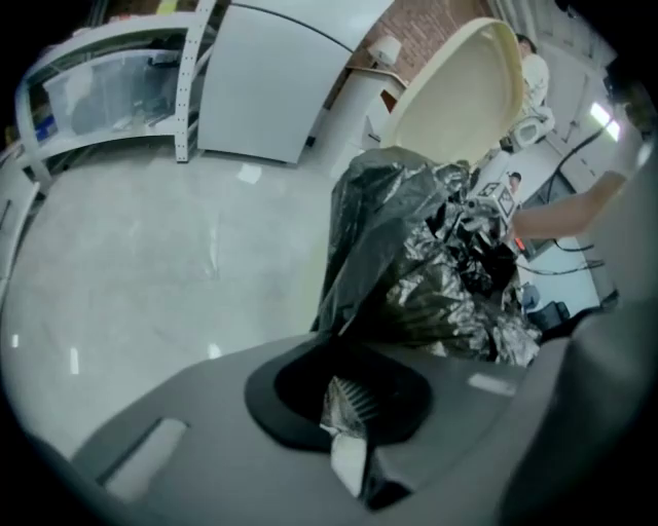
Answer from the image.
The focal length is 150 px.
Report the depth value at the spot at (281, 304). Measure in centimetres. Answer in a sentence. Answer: The camera is separated from the spot at (281, 304) by 44.1 centimetres.
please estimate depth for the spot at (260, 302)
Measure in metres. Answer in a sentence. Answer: The camera is separated from the spot at (260, 302) by 0.415 metres.
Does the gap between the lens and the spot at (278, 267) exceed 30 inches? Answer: no
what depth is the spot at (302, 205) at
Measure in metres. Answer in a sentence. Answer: The camera sees the spot at (302, 205) at a depth of 0.713 metres.
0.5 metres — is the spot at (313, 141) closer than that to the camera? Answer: no
